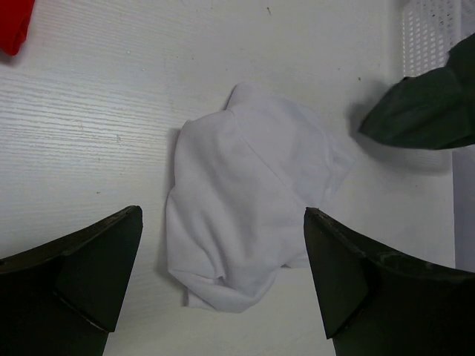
If the jaws kept going straight ahead, would they pass within 4 centimetres of the cloth @ column 257, row 161?
Answer:
No.
How far forward until the jaws are level with the cloth @ column 257, row 161 in cm? Tell me briefly.
Answer:
About 10.6 centimetres.
